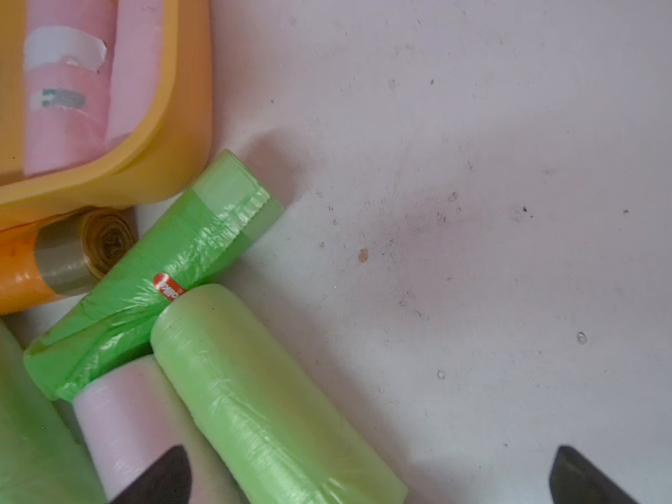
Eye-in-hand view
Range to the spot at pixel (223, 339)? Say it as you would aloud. Eight inches.
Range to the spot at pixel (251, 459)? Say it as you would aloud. Seven inches.
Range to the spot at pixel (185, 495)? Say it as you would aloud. Four inches.
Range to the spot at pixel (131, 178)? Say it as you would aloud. Eight inches.
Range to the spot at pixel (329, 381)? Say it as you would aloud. Nine inches.
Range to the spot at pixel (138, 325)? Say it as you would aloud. Eight inches.
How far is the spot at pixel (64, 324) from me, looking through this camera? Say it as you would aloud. Eight inches.
